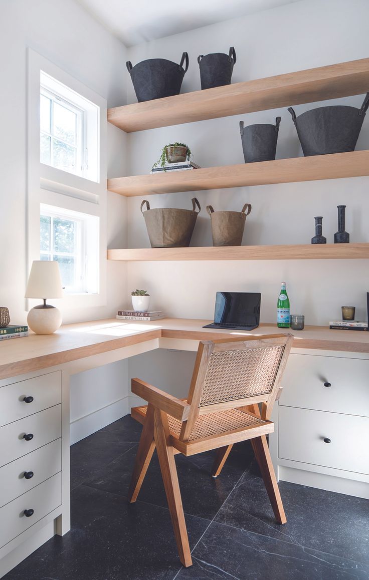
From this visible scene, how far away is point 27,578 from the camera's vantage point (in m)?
1.33

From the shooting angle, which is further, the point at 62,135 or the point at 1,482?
the point at 62,135

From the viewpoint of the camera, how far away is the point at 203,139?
2.72 metres

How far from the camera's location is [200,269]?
8.96ft

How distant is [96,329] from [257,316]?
3.23 feet

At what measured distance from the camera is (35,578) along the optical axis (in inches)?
52.2

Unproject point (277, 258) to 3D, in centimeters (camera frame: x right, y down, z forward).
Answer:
(56, -19, 233)

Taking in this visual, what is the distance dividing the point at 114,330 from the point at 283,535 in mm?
1250

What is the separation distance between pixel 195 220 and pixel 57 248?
0.92m

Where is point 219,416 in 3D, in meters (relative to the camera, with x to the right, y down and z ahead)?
(0.15, 0.56, 1.70)

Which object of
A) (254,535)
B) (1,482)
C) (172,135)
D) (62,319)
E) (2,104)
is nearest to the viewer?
(1,482)

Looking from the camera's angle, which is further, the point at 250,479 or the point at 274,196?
the point at 274,196

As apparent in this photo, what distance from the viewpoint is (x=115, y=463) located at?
7.04ft

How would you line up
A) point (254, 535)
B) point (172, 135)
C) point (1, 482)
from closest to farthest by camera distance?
point (1, 482), point (254, 535), point (172, 135)

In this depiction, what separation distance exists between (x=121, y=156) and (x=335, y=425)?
2307mm

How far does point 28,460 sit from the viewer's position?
1371 mm

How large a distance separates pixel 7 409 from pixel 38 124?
1566 mm

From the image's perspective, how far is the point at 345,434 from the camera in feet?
5.99

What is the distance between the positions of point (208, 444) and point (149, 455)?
0.40 m

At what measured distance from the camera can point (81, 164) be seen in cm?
262

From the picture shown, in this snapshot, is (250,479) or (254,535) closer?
(254,535)

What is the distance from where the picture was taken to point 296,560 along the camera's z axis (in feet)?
4.65

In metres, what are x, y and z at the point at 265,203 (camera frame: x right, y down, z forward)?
(0.53, -0.57, 2.54)
